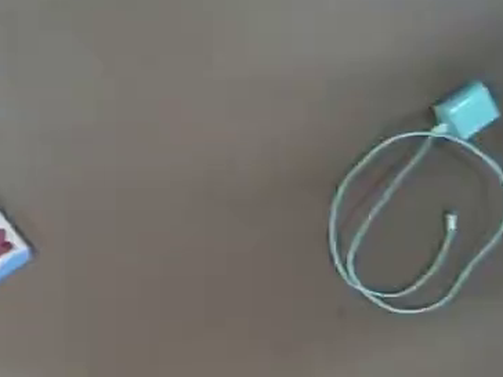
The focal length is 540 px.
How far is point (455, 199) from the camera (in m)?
0.570
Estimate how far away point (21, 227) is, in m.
0.539
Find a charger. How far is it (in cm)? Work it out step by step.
Position in the image: (467, 111)
Opposite edges: (349, 286), (483, 152)
Size in the image = sqrt((483 - 349)^2 + (286 - 152)^2) = 190 px
Actual size ≈ 19.7 cm
Depth = focal length * actual size / size in the image = 540 * 19.7 / 190 = 56.0 cm
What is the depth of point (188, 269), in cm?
56.7
